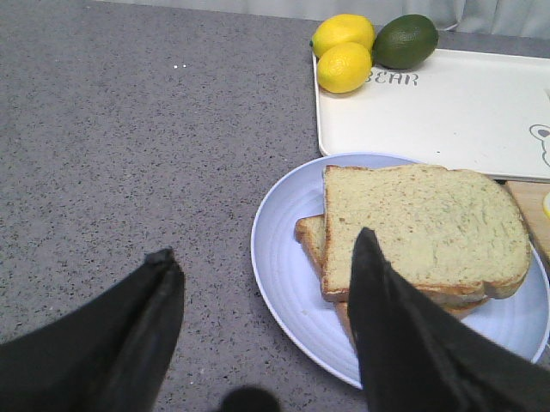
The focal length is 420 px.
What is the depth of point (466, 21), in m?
0.69
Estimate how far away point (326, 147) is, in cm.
45.1
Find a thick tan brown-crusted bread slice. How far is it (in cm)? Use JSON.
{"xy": [448, 227], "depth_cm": 31.4}
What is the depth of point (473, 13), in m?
0.68
